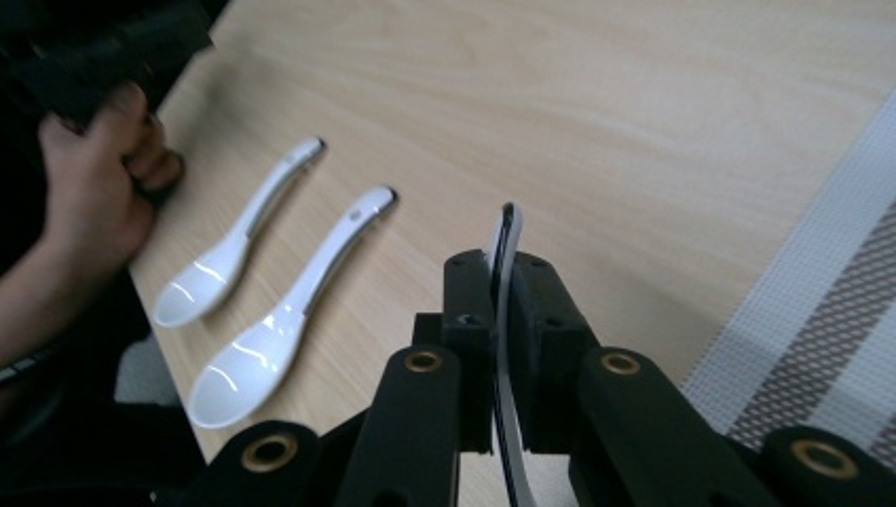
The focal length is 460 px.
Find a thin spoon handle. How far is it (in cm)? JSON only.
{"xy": [309, 148], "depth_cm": 25.9}
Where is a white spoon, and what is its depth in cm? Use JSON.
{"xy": [241, 374], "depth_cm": 20.8}
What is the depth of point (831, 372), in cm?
11.1
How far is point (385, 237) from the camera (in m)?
0.211
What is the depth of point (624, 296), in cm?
14.4
